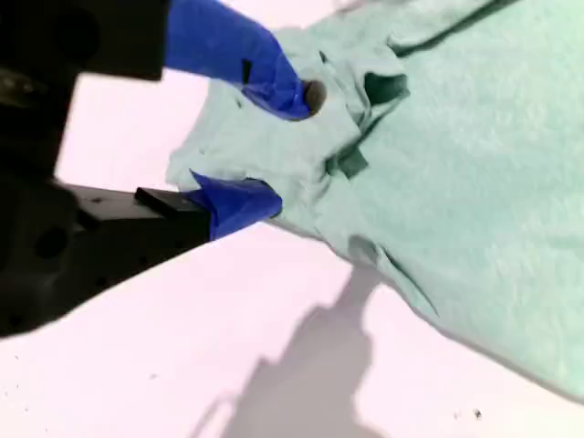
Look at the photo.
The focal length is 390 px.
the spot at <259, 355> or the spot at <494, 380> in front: The spot at <494, 380>.
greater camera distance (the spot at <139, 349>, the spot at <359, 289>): The spot at <139, 349>.
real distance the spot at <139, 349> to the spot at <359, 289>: 14 centimetres.
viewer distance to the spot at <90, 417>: 24 centimetres.
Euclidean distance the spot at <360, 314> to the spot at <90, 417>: 19 centimetres.
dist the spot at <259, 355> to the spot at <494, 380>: 10 centimetres.
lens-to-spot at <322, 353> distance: 17 centimetres.
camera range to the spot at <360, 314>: 17 centimetres.
